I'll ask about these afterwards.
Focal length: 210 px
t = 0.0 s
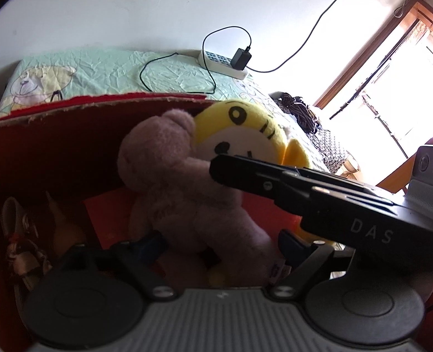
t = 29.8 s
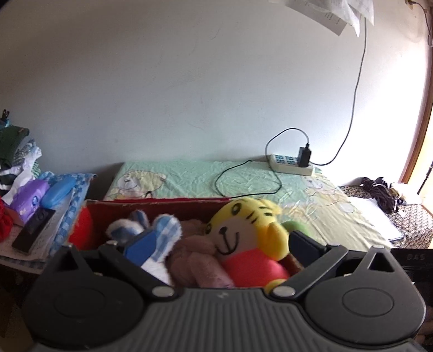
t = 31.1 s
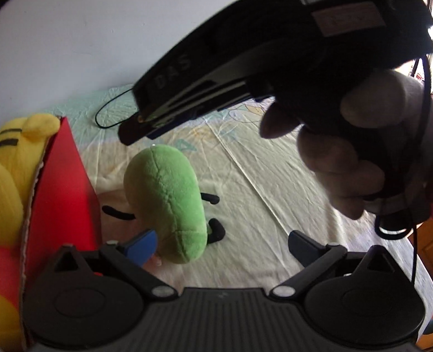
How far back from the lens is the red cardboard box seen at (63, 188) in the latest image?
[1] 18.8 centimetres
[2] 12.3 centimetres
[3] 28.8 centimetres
2
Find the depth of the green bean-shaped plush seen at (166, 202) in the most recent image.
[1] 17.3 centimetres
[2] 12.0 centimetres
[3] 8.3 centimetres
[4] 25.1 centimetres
1
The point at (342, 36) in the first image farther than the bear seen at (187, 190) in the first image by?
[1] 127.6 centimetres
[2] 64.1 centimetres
2
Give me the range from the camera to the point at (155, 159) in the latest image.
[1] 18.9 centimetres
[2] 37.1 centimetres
1
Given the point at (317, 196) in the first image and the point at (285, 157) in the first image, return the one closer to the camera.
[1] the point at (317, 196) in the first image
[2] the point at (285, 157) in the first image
1
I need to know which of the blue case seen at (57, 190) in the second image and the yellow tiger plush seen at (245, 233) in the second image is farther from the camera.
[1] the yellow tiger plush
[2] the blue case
2
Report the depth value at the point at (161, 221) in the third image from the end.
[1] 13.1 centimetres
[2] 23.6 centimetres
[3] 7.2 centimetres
1
